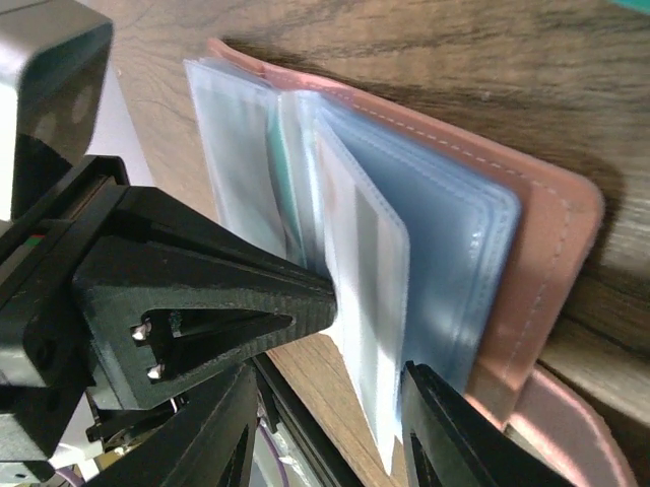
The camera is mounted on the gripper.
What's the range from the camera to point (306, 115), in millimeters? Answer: 107
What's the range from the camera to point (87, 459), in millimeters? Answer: 346
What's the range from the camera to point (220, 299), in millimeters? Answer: 122
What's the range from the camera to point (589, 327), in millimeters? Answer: 66
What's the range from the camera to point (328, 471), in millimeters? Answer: 280
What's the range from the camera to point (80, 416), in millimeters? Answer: 343
